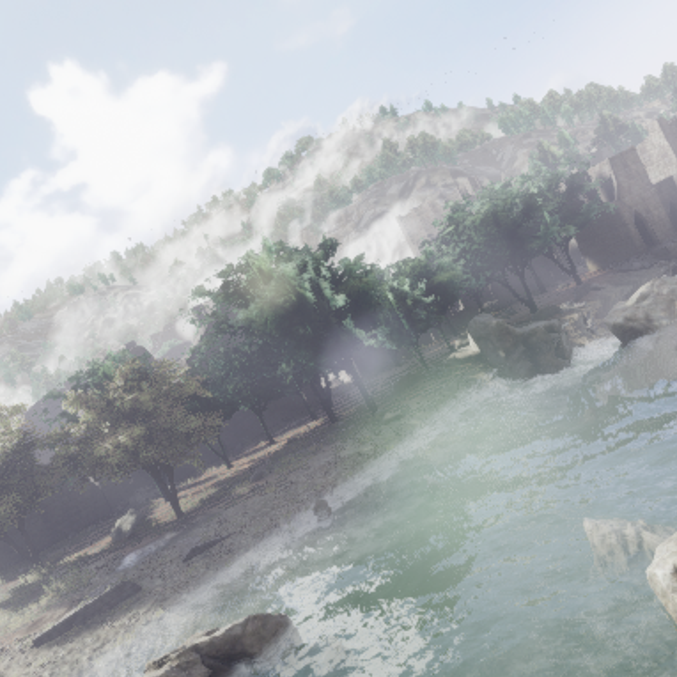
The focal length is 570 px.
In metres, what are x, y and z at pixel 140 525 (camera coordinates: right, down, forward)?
(-10.10, 9.49, 28.66)

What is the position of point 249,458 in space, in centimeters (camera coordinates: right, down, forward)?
(-614, 806, 3830)

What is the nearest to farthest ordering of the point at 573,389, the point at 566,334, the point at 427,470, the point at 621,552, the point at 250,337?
the point at 621,552
the point at 427,470
the point at 573,389
the point at 250,337
the point at 566,334

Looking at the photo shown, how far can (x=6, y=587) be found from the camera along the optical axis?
2878 centimetres

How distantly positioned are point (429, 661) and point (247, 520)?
1334 centimetres

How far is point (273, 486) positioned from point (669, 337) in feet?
67.7

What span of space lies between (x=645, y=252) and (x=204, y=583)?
51.9m

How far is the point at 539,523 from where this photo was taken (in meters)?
18.6

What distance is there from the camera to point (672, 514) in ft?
53.4

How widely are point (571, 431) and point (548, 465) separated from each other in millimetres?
3303

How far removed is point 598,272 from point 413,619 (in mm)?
50624

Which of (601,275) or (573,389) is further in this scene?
(601,275)

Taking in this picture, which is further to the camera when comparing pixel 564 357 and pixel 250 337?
pixel 564 357

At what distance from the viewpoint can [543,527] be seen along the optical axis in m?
18.3

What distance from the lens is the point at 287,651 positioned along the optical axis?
15.4 m

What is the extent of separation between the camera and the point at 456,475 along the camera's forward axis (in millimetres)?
24515

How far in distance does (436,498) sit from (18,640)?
653 inches

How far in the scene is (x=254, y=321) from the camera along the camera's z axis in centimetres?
3344

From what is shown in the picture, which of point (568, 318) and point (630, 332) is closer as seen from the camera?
point (630, 332)

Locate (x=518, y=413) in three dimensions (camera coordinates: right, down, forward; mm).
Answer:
(9089, 3824, 29670)

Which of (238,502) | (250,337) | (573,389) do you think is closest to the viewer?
(238,502)

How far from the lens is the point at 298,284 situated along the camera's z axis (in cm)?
3313

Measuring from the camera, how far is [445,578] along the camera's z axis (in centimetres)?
1741
